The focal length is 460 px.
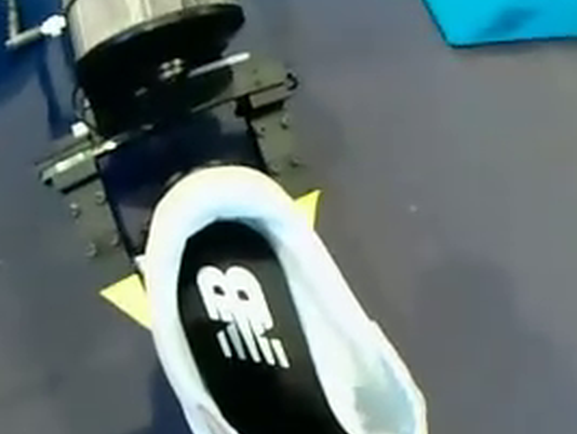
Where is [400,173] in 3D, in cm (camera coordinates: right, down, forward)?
(7.6, -3.0, 30.5)

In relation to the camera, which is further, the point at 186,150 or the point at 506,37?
the point at 506,37

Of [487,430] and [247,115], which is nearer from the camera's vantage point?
[247,115]

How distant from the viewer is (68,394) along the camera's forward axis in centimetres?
23.4

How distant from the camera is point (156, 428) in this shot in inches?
9.35

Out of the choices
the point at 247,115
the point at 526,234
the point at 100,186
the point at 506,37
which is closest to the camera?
the point at 100,186

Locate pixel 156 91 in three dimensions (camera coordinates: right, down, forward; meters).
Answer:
(-0.061, -0.056, 0.193)

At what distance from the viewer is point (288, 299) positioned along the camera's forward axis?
22.8 cm

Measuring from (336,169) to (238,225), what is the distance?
95 millimetres

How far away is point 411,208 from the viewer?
0.299m

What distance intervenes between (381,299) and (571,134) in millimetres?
242

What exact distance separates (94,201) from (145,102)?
0.168 ft

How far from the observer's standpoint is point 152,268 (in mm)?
170

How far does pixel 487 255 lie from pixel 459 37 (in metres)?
0.181

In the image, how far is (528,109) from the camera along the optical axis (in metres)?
0.344

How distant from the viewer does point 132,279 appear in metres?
0.206

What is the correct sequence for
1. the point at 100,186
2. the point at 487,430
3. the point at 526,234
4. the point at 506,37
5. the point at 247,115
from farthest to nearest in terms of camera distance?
1. the point at 506,37
2. the point at 526,234
3. the point at 487,430
4. the point at 247,115
5. the point at 100,186

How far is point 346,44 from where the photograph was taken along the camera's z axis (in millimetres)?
324

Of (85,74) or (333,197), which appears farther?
(333,197)

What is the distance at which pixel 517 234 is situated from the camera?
31.0 centimetres

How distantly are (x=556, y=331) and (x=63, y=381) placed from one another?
13.64 inches

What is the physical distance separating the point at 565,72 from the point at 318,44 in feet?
0.804

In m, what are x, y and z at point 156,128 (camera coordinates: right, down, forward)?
(-0.064, -0.042, 0.208)
